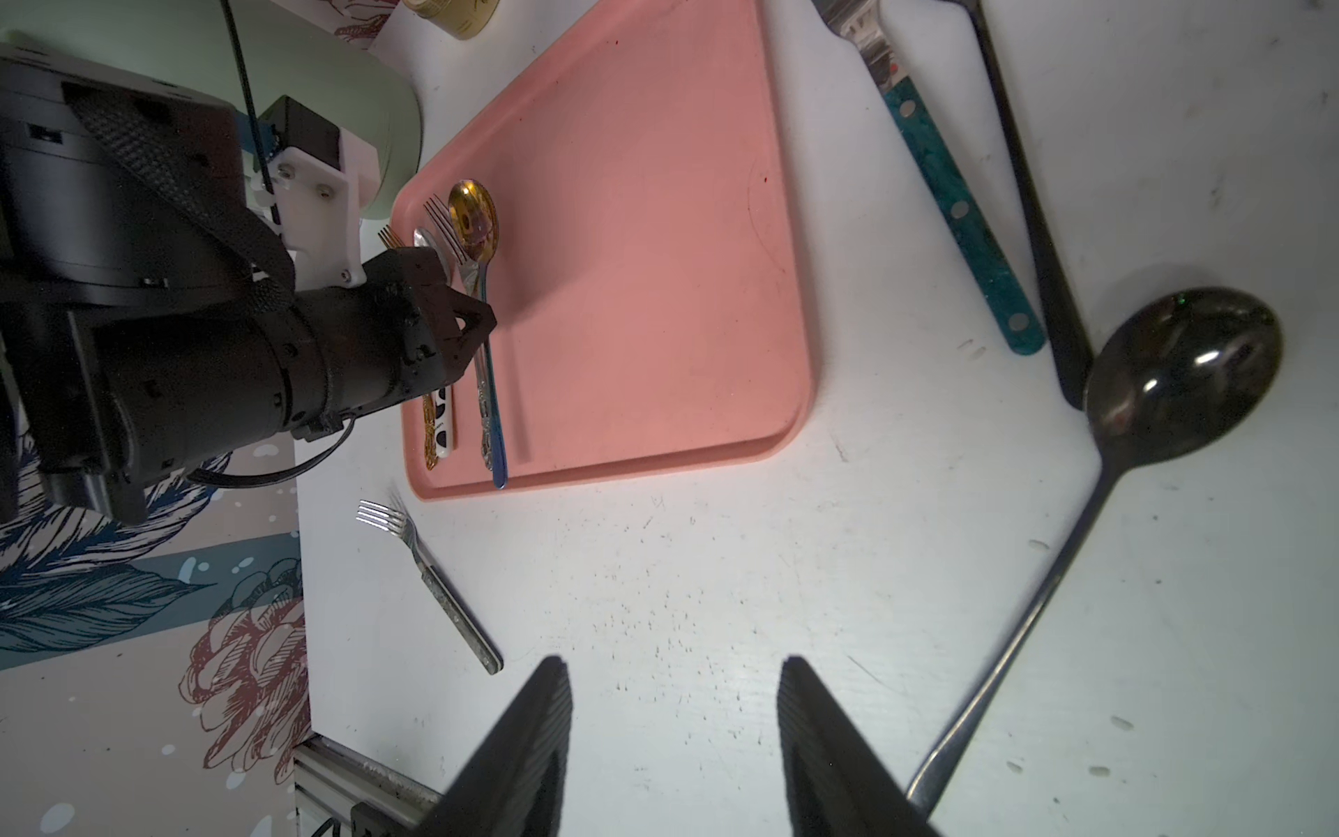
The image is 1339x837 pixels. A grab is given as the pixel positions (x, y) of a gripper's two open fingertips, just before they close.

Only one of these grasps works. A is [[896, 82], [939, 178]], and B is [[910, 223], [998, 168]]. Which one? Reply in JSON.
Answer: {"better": "B", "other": "too_narrow"}

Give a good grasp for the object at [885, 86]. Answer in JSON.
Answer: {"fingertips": [[907, 218], [995, 161]]}

